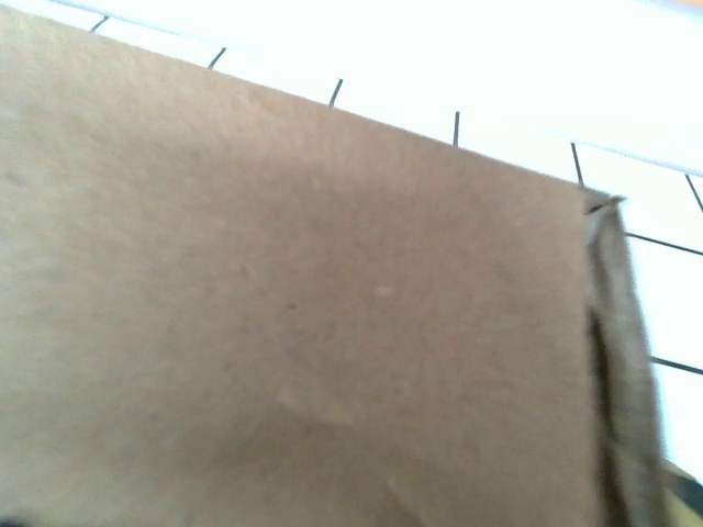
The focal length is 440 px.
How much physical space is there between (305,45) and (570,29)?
0.214m

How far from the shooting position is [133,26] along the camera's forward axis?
13.86 inches

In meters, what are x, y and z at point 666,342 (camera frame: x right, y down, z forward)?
(0.181, 0.042, 0.246)

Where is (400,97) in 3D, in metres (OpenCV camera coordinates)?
(0.041, -0.141, 0.357)

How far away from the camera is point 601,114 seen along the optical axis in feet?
1.228

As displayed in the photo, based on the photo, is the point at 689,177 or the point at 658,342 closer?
the point at 658,342

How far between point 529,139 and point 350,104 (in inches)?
5.82

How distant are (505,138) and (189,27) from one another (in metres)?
0.283

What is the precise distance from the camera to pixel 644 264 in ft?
0.930

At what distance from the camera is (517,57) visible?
1.163 feet

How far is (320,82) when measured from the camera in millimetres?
348

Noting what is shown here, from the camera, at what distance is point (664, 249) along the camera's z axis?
0.296m

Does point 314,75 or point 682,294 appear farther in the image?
point 314,75

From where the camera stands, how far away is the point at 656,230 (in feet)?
1.010

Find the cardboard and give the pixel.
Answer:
(309, 320)

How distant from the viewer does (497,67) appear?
363mm

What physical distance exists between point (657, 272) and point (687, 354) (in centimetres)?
5.9
